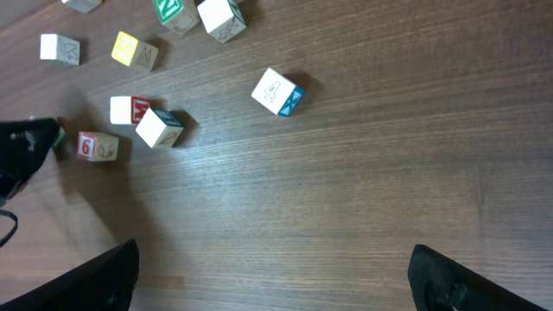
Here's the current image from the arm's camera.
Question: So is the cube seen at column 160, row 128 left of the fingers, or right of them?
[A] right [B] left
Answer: [B] left

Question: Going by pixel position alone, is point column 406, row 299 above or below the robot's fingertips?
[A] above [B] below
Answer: [B] below

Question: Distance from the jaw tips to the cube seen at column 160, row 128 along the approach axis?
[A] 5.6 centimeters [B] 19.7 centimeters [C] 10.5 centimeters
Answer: [B] 19.7 centimeters

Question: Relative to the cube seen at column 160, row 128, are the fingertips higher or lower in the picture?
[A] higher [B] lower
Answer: [B] lower

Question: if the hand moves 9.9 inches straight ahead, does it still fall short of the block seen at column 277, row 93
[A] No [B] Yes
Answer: [A] No

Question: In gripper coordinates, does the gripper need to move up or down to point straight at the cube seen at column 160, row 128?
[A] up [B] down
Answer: [B] down

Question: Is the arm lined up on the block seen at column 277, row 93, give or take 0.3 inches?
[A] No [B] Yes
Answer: [A] No

